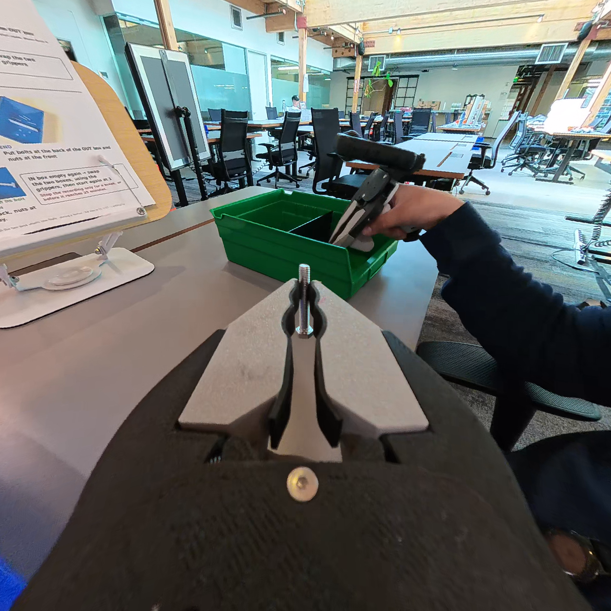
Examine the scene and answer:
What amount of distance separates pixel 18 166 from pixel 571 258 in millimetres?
3336

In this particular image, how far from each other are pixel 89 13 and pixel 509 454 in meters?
8.05

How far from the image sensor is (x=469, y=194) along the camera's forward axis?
385.5 cm

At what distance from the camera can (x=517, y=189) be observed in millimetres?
4177

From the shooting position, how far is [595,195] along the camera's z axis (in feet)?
12.84

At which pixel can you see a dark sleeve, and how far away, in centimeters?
[495,281], 34.3 centimeters

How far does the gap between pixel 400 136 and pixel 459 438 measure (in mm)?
4805

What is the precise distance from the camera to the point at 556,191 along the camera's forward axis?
160.96 inches

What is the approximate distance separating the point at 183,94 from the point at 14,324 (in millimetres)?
904

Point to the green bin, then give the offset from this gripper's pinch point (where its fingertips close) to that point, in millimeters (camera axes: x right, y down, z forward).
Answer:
(297,254), offset (-12, -65, 249)

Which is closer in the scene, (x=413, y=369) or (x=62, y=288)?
(x=413, y=369)

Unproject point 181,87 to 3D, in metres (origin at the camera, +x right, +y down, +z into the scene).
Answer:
(-0.418, -0.736, 0.864)

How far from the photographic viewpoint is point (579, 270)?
2094mm

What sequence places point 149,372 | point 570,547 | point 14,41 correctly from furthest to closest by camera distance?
point 14,41, point 149,372, point 570,547

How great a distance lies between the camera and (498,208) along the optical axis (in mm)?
3361

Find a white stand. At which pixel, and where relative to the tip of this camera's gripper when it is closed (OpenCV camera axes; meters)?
(66, 277), offset (-0.413, -0.033, 0.291)

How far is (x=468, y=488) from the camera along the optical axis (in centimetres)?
5.3

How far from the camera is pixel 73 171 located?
0.36 metres

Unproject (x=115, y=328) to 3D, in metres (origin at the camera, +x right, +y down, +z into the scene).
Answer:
(-0.267, 0.032, 0.361)

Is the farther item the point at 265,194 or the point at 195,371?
the point at 265,194

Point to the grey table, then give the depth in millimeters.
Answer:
(132, 330), 358 millimeters
